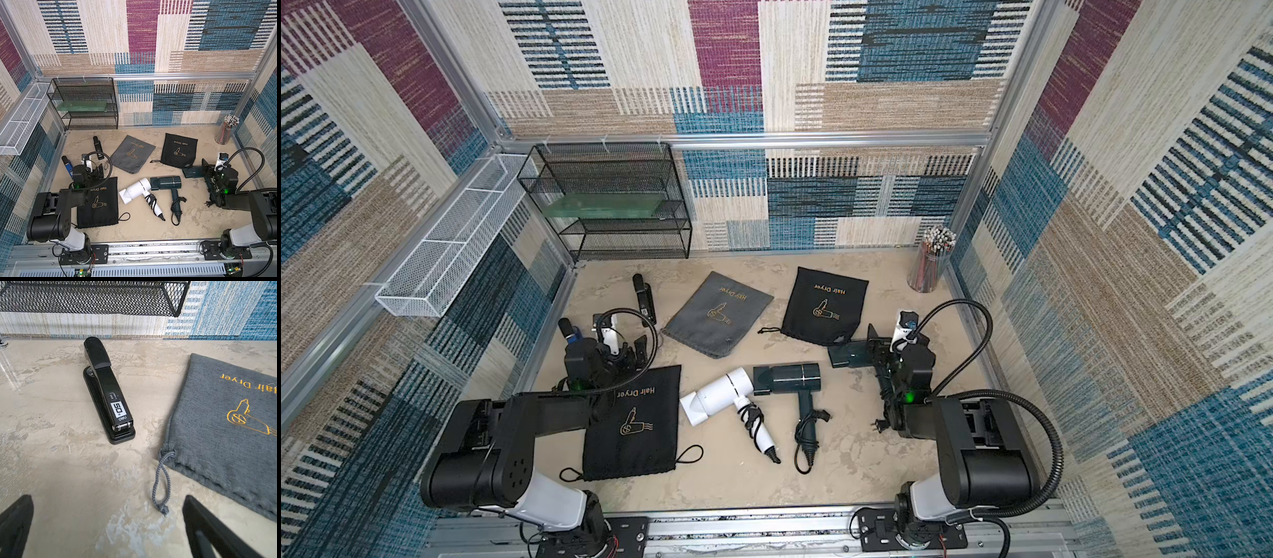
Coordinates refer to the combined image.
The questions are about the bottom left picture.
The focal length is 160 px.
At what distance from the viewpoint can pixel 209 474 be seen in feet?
0.609

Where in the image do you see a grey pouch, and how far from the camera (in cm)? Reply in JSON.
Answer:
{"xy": [253, 436], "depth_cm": 23.6}

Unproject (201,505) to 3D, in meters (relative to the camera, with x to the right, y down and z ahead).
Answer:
(0.032, 0.043, 0.093)

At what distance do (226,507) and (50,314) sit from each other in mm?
444

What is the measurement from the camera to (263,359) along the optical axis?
38.0cm

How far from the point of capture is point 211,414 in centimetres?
24.9

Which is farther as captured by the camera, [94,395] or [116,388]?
[94,395]

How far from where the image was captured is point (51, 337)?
0.344 meters

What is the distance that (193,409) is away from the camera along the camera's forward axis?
24.6 centimetres

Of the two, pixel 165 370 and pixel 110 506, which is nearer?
pixel 110 506

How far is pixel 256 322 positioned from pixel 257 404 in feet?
0.921

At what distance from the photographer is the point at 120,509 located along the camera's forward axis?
156 mm

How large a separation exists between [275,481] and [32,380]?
358mm

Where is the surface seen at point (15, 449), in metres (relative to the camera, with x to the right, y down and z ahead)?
(-0.154, 0.036, 0.169)

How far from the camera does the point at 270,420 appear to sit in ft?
0.859

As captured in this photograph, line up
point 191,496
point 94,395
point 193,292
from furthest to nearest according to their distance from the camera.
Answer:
point 193,292 → point 94,395 → point 191,496

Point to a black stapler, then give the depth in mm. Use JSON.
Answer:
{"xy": [107, 393], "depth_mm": 186}

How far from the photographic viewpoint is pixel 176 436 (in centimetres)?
20.5

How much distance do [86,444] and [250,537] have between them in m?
0.183
